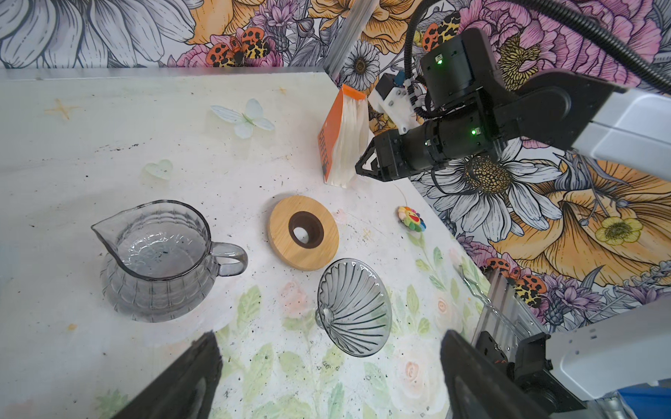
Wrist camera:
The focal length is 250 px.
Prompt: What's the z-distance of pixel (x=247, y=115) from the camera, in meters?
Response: Estimated at 0.487 meters.

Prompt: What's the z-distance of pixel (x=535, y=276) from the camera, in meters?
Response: About 0.639 meters from the camera.

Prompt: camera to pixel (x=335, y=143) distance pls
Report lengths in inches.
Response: 18.4 inches or so.

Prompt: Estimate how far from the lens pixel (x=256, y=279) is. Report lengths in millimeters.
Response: Around 350 millimeters.

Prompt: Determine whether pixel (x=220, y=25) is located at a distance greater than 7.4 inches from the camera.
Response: yes

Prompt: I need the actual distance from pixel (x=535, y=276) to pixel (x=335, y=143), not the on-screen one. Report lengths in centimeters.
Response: It's about 59.9 centimeters.

